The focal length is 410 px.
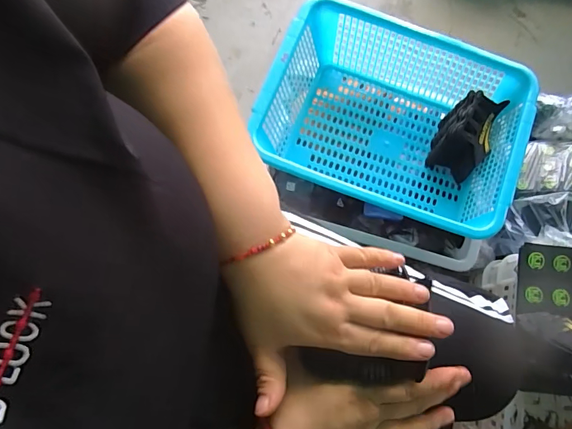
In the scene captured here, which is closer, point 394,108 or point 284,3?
point 394,108

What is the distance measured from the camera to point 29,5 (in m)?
0.180

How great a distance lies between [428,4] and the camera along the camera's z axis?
99.9 cm

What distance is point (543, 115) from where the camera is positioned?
2.417 ft

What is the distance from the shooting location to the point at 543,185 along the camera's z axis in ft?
2.266

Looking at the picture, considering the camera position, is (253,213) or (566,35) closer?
(253,213)

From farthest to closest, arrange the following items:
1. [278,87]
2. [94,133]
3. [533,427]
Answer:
[278,87]
[533,427]
[94,133]

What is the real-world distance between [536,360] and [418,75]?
481 millimetres

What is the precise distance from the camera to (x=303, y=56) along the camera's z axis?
671mm

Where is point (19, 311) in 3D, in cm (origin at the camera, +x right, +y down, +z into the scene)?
(-9.7, 3.7, 16.9)

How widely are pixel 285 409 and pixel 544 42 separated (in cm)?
101.7

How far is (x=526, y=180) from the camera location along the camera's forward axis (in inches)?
28.01

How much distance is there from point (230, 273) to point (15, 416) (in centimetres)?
13.4

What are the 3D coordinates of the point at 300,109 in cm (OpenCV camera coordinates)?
(3.1, -17.3, 71.0)

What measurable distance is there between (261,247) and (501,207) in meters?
0.412

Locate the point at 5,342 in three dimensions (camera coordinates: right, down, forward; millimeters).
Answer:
(-103, 49, 169)

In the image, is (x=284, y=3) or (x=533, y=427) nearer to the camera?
(x=533, y=427)

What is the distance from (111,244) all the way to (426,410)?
0.254 metres

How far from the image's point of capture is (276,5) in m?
1.037

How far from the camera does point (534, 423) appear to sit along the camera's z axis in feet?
1.535

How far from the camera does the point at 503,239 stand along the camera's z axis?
0.697m

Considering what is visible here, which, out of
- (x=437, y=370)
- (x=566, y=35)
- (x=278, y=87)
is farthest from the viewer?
(x=566, y=35)

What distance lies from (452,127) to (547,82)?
503mm
